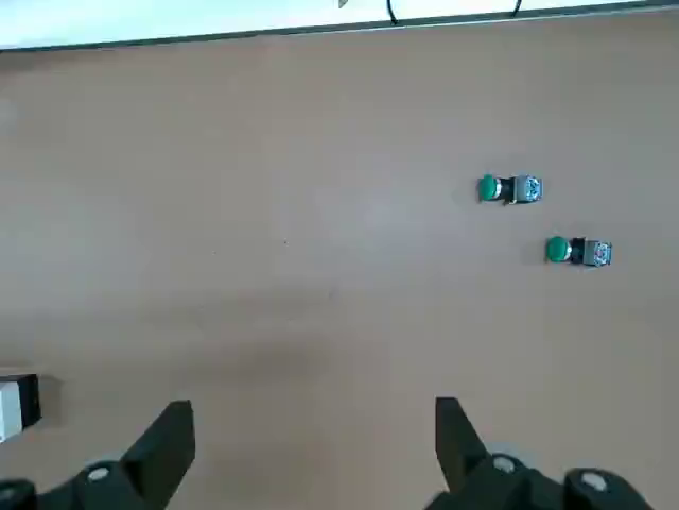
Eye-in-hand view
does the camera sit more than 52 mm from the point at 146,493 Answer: yes
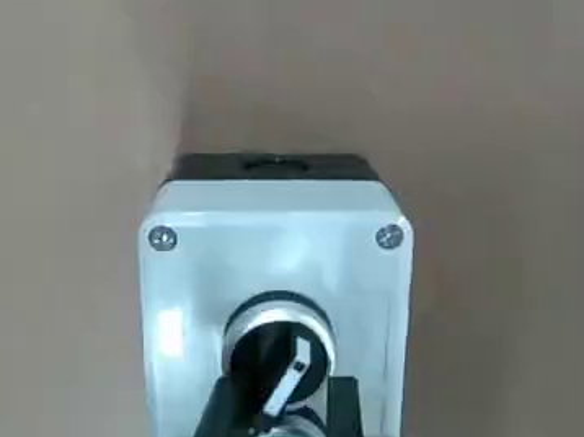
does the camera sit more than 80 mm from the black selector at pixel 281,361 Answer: yes
